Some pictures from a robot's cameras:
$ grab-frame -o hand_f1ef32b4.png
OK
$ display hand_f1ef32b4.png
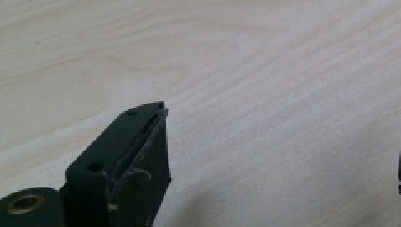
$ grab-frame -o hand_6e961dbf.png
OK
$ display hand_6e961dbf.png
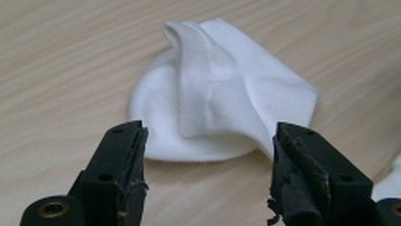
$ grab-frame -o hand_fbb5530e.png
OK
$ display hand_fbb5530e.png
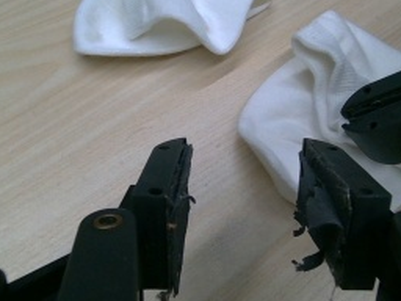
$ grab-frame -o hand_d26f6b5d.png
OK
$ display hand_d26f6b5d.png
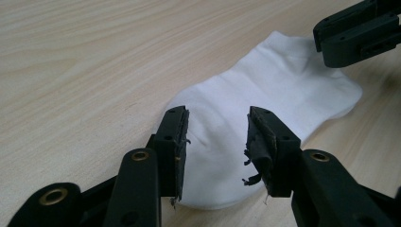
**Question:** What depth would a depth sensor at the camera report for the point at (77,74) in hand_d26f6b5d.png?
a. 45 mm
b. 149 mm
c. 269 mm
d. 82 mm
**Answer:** b

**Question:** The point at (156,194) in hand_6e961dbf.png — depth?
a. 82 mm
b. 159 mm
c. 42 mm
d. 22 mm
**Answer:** b

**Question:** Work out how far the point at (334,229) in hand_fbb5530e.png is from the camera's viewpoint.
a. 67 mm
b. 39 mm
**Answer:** a

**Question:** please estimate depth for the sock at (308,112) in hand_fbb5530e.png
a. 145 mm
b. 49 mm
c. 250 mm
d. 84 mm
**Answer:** a

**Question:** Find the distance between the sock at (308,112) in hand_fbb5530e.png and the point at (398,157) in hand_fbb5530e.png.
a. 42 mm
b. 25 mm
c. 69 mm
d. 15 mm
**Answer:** a

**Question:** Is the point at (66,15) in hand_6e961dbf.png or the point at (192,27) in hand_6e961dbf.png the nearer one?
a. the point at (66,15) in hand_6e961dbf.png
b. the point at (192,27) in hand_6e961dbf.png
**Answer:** b

